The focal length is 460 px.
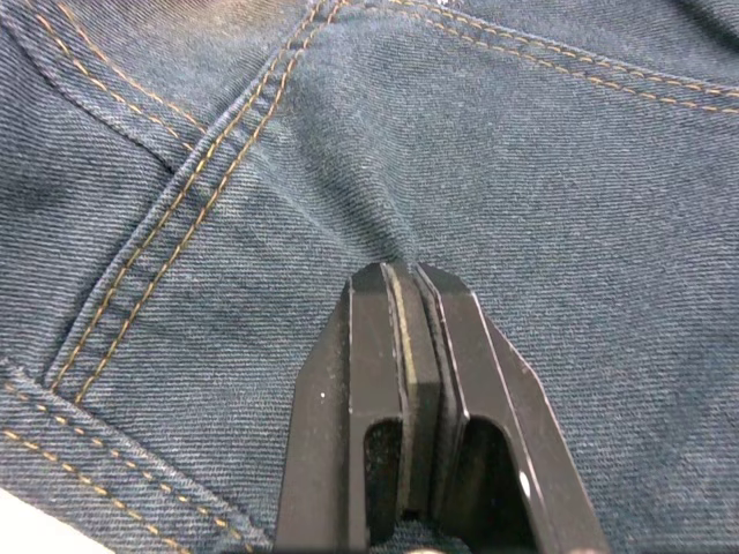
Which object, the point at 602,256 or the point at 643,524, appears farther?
the point at 602,256

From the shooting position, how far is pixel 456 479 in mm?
62

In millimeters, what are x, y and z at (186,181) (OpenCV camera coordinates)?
(-38, -20, 96)

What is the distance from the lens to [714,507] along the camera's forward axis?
2.92 inches

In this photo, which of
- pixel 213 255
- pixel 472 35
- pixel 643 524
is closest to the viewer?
pixel 643 524

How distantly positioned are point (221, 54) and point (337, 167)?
1.73 inches

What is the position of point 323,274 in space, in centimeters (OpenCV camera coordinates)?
(-0.9, -0.1, 9.7)

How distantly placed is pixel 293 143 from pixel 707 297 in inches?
3.77

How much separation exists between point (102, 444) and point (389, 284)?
0.058 m

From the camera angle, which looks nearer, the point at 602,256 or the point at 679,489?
the point at 679,489

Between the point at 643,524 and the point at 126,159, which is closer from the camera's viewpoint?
the point at 643,524

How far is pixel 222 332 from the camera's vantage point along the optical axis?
9.2 cm

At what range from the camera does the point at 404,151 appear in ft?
0.356

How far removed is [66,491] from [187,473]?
20mm

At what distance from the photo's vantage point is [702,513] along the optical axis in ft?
0.242

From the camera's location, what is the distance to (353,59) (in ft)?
0.370

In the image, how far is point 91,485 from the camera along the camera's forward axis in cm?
7.7

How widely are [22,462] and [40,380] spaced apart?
0.046ft

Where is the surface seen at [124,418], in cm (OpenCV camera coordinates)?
(-4.4, 2.5, 8.3)

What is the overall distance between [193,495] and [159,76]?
0.090 m

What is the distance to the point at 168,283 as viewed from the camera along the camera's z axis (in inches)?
3.60

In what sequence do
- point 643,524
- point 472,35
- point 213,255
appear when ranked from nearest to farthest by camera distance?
1. point 643,524
2. point 213,255
3. point 472,35

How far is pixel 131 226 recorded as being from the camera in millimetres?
94
